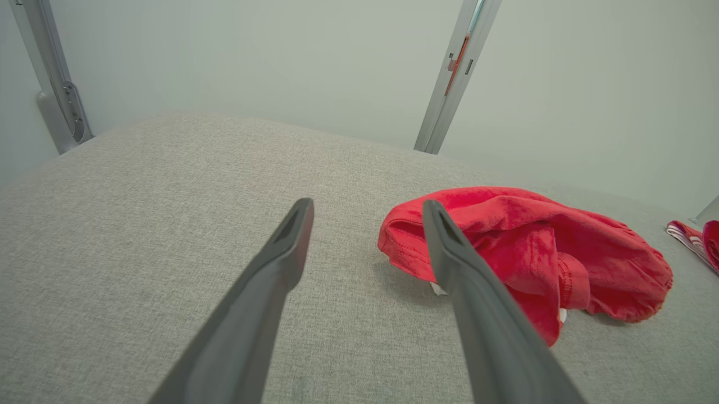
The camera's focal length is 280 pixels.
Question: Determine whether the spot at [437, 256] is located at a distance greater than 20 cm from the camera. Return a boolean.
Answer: false

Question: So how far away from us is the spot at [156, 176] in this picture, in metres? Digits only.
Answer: 0.276

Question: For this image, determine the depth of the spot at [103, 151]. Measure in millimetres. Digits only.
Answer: 304

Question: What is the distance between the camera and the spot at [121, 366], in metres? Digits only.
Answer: 0.149

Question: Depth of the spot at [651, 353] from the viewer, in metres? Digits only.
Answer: 0.218

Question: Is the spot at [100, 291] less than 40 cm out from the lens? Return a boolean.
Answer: true

